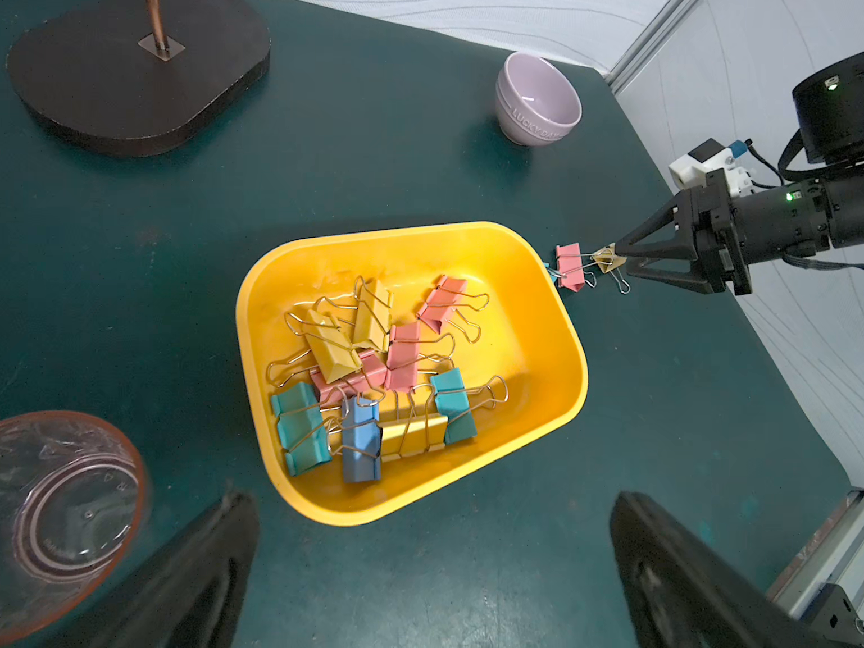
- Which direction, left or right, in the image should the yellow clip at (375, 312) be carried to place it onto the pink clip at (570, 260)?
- right
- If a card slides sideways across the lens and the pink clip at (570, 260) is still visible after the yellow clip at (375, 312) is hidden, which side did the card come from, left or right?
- left
